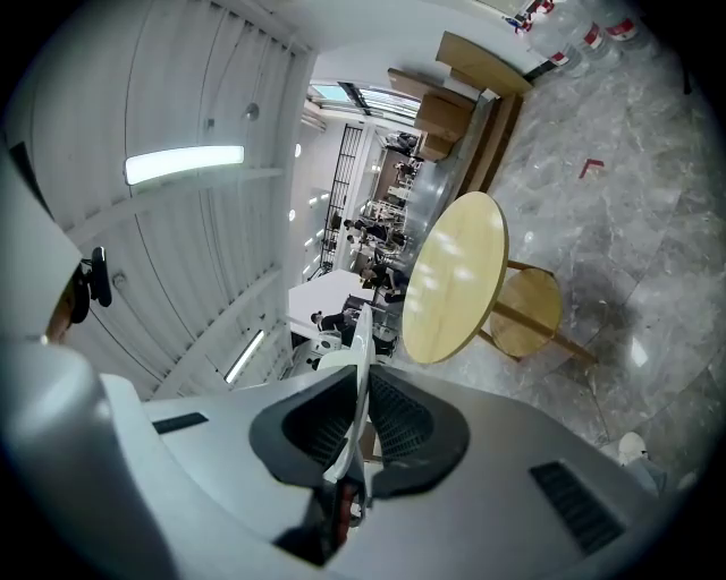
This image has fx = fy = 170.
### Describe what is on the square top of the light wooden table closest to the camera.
The top of that wooden table is round, not square, and it appears to be empty.

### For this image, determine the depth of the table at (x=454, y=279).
about 0.44 meters

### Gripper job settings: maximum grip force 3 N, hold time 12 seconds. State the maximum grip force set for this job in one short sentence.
The maximum grip force is set to 3 N.

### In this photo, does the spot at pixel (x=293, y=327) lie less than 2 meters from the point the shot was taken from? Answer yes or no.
no

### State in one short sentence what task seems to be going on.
The gripper seems to be holding a thin white object, perhaps to move or place it.

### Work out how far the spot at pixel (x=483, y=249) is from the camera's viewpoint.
about 0.34 meters

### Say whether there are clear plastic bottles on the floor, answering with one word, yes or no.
Yes

